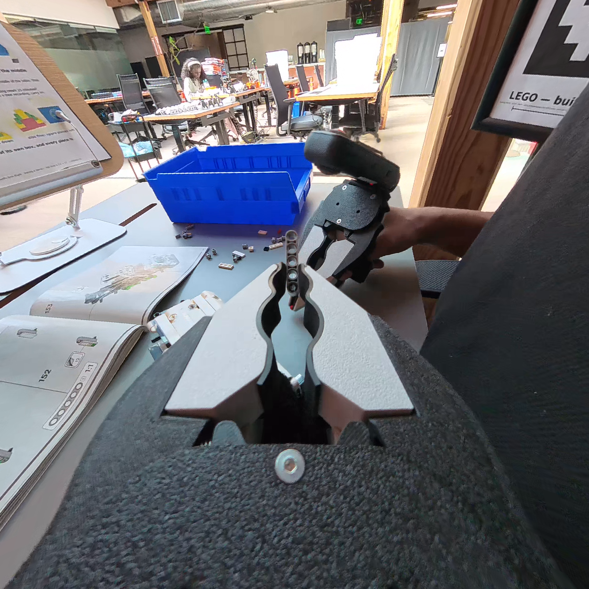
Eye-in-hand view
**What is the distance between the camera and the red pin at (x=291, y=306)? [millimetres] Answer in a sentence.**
The red pin at (x=291, y=306) appears at a camera distance of 305 mm.

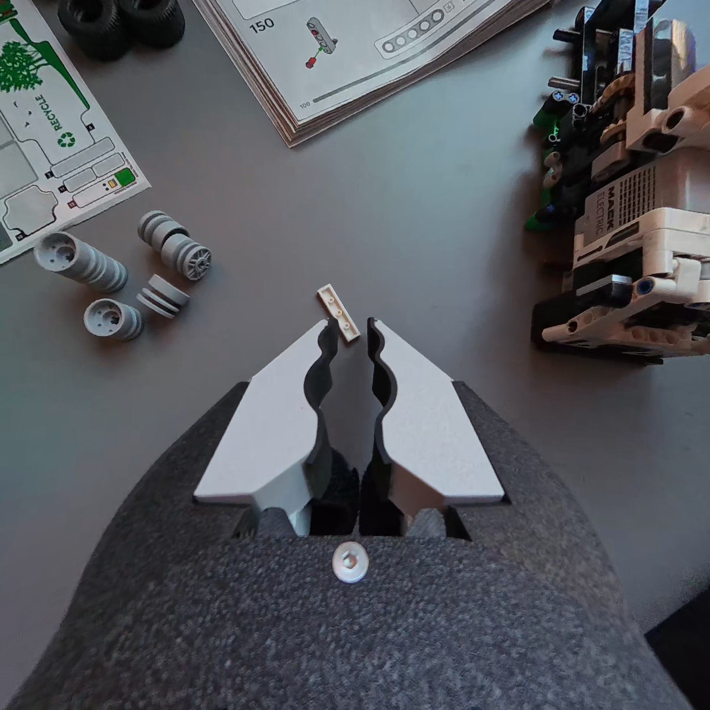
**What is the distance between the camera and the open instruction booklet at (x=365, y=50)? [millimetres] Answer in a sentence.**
The open instruction booklet at (x=365, y=50) appears at a camera distance of 170 mm.

